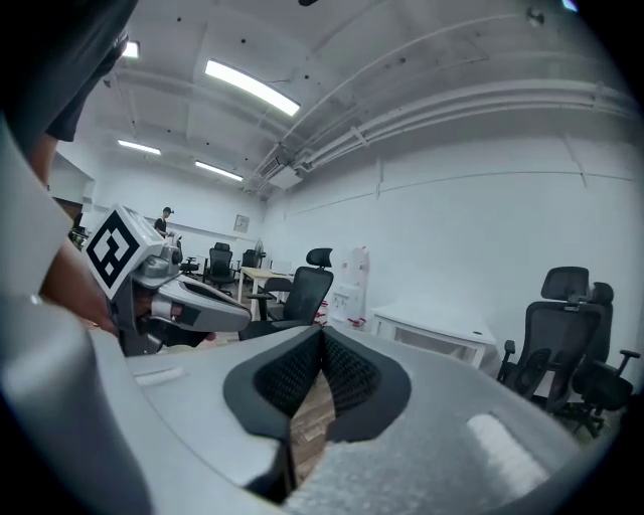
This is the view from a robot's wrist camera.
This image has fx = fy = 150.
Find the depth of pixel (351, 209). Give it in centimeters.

Depth: 208.2 centimeters.

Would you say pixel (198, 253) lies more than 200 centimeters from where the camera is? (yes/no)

Yes.

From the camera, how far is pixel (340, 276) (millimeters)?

That's 1891 millimeters.

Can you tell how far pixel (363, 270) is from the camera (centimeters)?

171.7 centimeters.

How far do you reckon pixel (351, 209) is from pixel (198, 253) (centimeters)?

About 429.6 centimeters, straight-line.

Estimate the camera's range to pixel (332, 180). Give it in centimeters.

251.2 centimeters, roughly.

